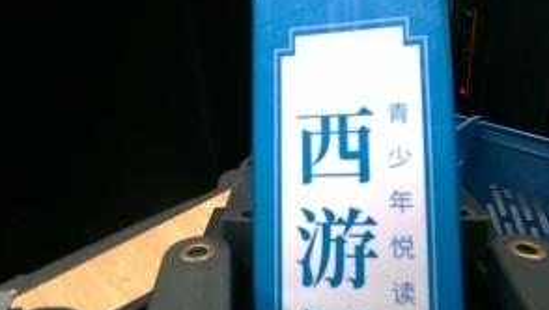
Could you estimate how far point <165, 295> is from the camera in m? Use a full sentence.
Seen from the camera, point <165, 295> lies at a depth of 0.064 m.
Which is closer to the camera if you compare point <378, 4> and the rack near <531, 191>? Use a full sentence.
Between the rack near <531, 191> and point <378, 4>, the nearer to the camera turns out to be point <378, 4>.
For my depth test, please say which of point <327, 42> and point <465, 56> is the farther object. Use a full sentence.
Depth comparison of point <327, 42> and point <465, 56>: the farther is point <465, 56>.
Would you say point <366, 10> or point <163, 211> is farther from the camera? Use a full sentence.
Comparing point <163, 211> and point <366, 10>, the more distant object is point <163, 211>.
